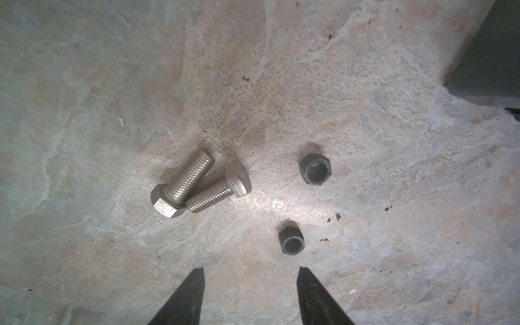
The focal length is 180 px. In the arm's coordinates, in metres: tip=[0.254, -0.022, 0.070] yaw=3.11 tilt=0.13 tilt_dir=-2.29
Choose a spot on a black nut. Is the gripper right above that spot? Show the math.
Black nut: at (315, 165)
Going straight down, the gripper lands at: (242, 206)
Error right in the image ≈ 0.053 m
Error up in the image ≈ 0.038 m
Image right, in the arm's axes = (cos(yaw), sin(yaw)) = (cos(3.11), sin(3.11)) = (-1.000, 0.032)
Image up, in the arm's axes = (-sin(yaw), cos(yaw)) = (-0.032, -1.000)
Move = error right * image right + error up * image up = 0.053 * (-1.000, 0.032) + 0.038 * (-0.032, -1.000) = (-0.054, -0.036) m
Target = tip + move = (0.254, -0.022) + (-0.054, -0.036) = (0.200, -0.058) m
Length of the move = sqrt((-0.054)^2 + (-0.036)^2) = 0.065 m
Lined up (within 0.02 m)? 0.065 >= 0.02, so no
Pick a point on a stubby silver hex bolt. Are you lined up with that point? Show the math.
Stubby silver hex bolt: at (168, 194)
Going straight down, the gripper lands at: (242, 206)
Error right in the image ≈ -0.053 m
Error up in the image ≈ 0.022 m
Image right, in the arm's axes = (cos(yaw), sin(yaw)) = (cos(3.11), sin(3.11)) = (-1.000, 0.032)
Image up, in the arm's axes = (-sin(yaw), cos(yaw)) = (-0.032, -1.000)
Move = error right * image right + error up * image up = -0.053 * (-1.000, 0.032) + 0.022 * (-0.032, -1.000) = (0.052, -0.024) m
Target = tip + move = (0.254, -0.022) + (0.052, -0.024) = (0.306, -0.046) m
Length of the move = sqrt(0.052^2 + (-0.024)^2) = 0.057 m
Lined up (within 0.02 m)? 0.057 >= 0.02, so no
